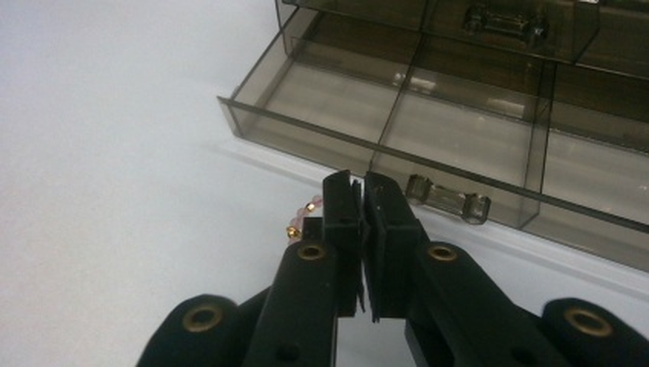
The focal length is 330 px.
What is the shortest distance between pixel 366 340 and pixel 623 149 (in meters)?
0.165

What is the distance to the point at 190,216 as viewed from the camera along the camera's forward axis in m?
0.161

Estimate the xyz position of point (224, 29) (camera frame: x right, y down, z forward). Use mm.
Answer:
(-71, -110, 238)

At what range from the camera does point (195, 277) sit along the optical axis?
0.146 metres

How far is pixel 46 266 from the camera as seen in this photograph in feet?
0.494

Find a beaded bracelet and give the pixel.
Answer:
(303, 214)

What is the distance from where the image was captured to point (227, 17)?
0.805 ft

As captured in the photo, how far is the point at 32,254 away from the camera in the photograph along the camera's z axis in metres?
0.154

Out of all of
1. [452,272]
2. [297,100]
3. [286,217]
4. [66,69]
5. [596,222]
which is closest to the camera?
[452,272]

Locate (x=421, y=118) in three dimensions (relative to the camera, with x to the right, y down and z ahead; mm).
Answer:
(55, -36, 187)

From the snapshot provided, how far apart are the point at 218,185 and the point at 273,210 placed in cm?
3.3

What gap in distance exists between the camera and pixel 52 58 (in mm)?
227

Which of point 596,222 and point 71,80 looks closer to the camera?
point 596,222

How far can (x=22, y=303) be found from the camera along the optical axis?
0.142 meters

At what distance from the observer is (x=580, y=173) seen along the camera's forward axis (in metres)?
0.165

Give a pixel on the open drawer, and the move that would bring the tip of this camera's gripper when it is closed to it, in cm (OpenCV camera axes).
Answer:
[429, 124], offset (5.0, -3.9, 7.3)

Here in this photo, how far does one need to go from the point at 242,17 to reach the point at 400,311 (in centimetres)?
23.9

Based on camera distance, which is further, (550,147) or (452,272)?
(550,147)

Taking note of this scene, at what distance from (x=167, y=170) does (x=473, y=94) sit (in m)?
0.175
